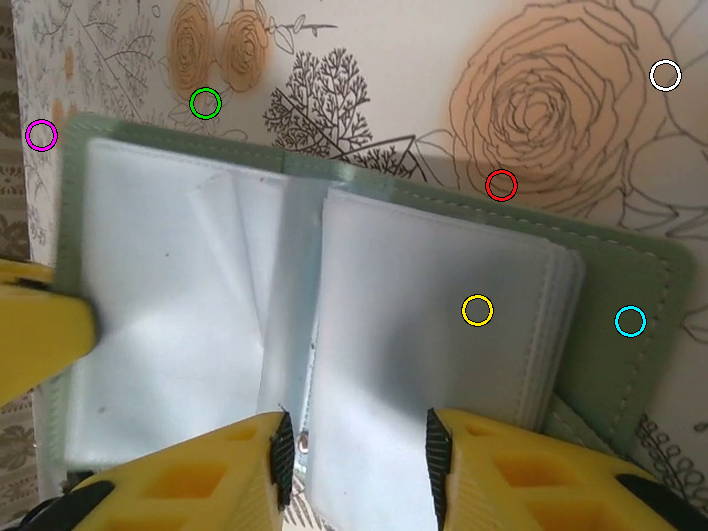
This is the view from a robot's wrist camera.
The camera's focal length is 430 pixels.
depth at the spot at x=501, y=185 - 0.088 m.
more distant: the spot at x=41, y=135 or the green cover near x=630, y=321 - The spot at x=41, y=135.
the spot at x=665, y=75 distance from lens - 0.067 m.
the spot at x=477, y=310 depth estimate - 0.087 m.
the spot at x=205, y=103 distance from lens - 0.166 m.
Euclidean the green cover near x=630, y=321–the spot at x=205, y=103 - 0.158 m.
